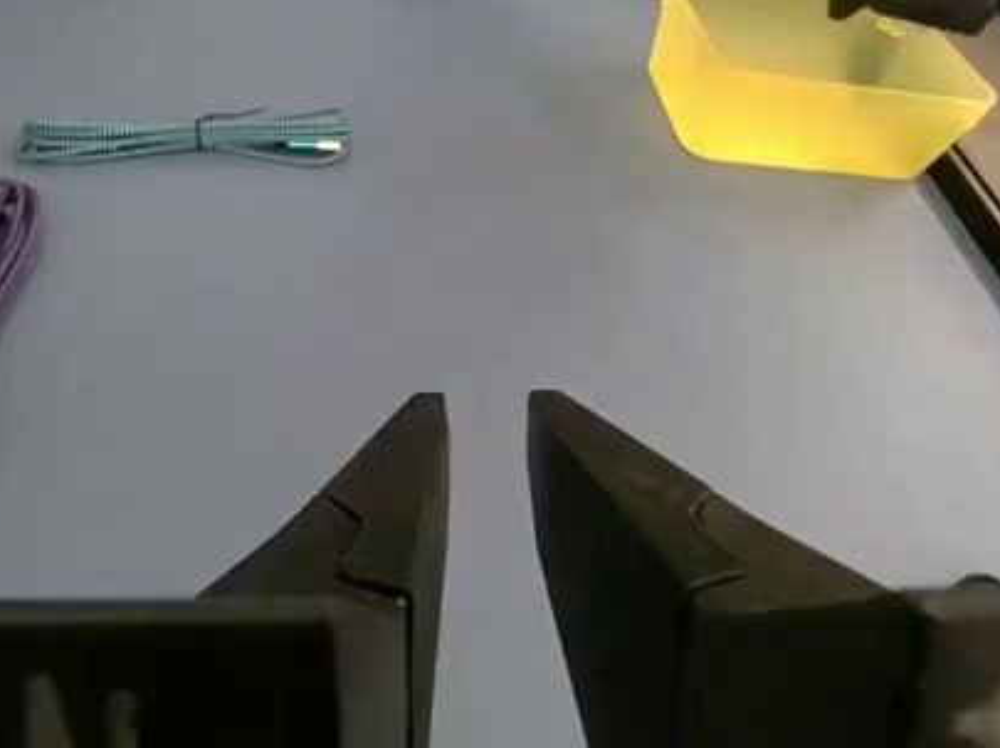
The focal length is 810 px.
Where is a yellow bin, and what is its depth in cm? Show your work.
Location: (808, 92)
Edges: (653, 56), (987, 107)
Span in pixels = sqrt((987 - 653)^2 + (107 - 56)^2) = 338 px
Actual span: about 19.6 cm
Distance from the camera = focal length * actual span / span in pixels = 810 * 19.6 / 338 = 47.0 cm
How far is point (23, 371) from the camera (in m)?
0.309
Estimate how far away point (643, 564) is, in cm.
6.9
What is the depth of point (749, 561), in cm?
6.3
